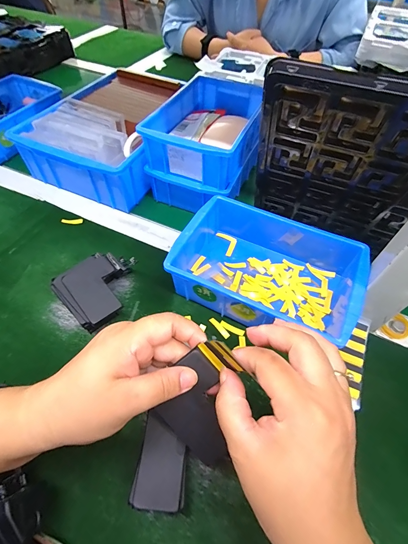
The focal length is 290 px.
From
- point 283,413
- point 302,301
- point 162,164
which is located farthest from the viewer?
point 162,164

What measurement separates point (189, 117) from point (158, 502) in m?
0.485

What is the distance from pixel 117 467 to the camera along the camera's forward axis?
0.257 m

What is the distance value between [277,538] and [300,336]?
104 mm

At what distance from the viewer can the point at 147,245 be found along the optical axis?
404 millimetres

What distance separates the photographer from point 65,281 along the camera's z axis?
1.070 feet

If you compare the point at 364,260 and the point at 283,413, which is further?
the point at 364,260

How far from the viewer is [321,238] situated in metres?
0.340

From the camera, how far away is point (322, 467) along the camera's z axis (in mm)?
146

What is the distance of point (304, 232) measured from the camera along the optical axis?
34.4 centimetres

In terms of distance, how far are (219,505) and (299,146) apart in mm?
331

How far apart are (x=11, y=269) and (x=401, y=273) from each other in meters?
0.445

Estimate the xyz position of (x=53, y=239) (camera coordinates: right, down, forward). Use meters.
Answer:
(-0.213, -0.046, 0.404)

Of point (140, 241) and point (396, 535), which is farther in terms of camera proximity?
point (140, 241)

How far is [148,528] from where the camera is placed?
23.1cm

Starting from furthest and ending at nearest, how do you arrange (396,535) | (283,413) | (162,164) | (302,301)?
(162,164), (302,301), (396,535), (283,413)

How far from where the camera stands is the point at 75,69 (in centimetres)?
81.6

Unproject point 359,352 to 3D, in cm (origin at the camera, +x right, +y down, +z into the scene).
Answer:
(16.5, 8.4, 30.3)

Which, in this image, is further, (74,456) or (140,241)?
(140,241)

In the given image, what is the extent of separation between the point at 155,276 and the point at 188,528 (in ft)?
0.831

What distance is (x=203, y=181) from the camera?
15.16 inches

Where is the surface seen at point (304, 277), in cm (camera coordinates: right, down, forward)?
(12.8, 0.6, 36.2)

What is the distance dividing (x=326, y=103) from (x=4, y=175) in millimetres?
536
